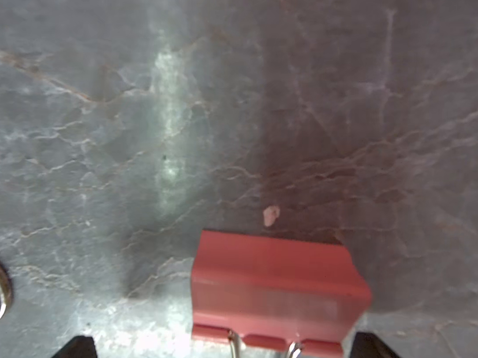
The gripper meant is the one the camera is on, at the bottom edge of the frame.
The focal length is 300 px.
the pink clip at (278,287) from fingertips, gripper axes (cm; count right and down and forward as positive):
1.6, -2.5, 0.2
